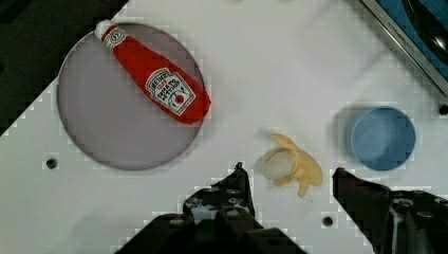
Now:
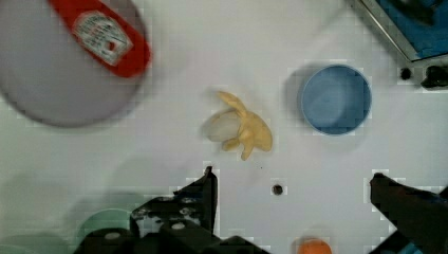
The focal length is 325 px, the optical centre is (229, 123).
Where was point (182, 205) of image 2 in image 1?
on the gripper
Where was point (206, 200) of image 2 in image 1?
on the gripper
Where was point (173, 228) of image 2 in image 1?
on the gripper
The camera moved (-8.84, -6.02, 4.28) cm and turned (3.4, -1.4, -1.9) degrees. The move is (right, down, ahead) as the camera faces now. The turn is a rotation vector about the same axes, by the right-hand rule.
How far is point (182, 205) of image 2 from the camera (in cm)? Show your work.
In image 1: it moves with the camera, so can't triangulate
Depth ≈ 12.0 cm
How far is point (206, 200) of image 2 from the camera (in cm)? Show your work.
In image 1: it moves with the camera, so can't triangulate
Depth ≈ 12.4 cm
